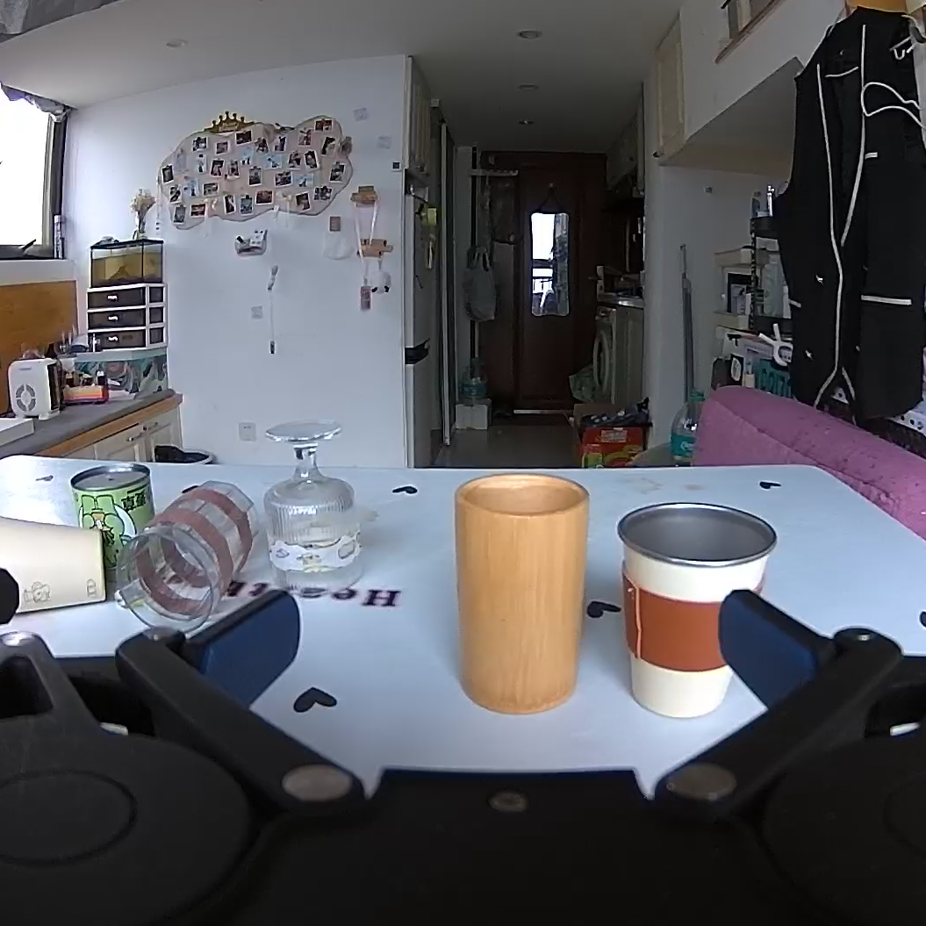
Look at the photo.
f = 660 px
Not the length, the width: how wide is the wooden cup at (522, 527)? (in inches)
2.4 in
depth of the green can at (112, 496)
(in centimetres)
43.1 cm
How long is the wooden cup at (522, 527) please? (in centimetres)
12.7 cm
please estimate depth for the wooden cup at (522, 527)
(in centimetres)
29.6 cm
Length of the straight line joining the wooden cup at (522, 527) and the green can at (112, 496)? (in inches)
13.4 in
